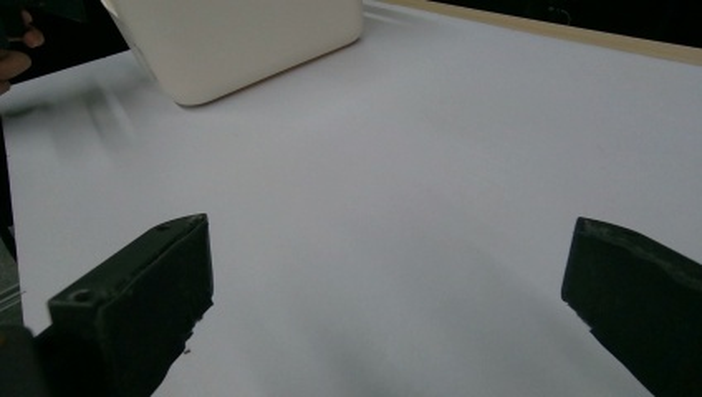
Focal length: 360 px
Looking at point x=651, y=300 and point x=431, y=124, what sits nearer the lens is point x=651, y=300.
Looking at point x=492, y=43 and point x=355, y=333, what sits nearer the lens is point x=355, y=333.
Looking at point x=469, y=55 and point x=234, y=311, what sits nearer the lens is point x=234, y=311.
